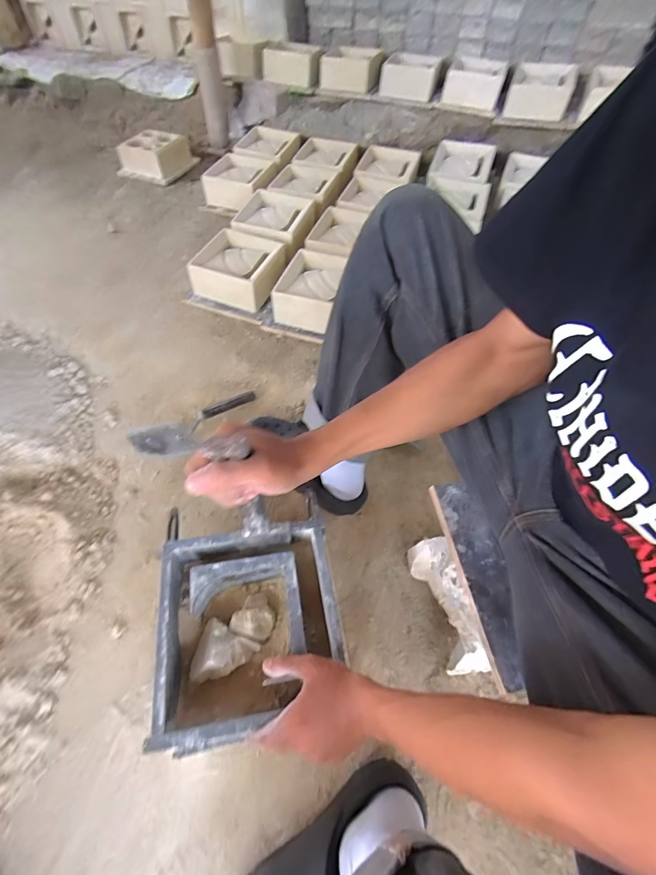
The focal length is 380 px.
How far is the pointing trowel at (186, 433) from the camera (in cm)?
81.3
